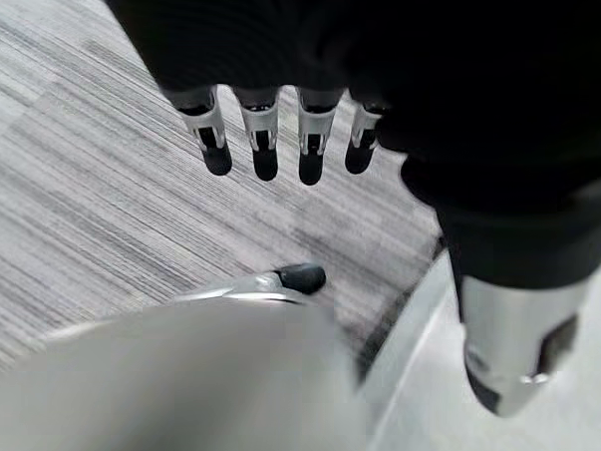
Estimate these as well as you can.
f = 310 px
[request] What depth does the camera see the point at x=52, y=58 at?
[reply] Seen from the camera, the point at x=52, y=58 lies at a depth of 75.7 cm.
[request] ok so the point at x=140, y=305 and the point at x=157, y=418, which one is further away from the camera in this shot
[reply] Checking the point at x=140, y=305 against the point at x=157, y=418, the farther from the camera turns out to be the point at x=140, y=305.
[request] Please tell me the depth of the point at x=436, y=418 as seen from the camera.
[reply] The distance between the lens and the point at x=436, y=418 is 27.4 cm.
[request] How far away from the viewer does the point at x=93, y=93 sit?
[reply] The distance from the camera to the point at x=93, y=93 is 73.8 cm.
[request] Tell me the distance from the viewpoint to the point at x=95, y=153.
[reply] The estimated depth of the point at x=95, y=153 from the camera is 69.8 cm.
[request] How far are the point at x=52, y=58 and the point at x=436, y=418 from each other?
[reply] Straight-line distance, the point at x=52, y=58 to the point at x=436, y=418: 100.6 cm.
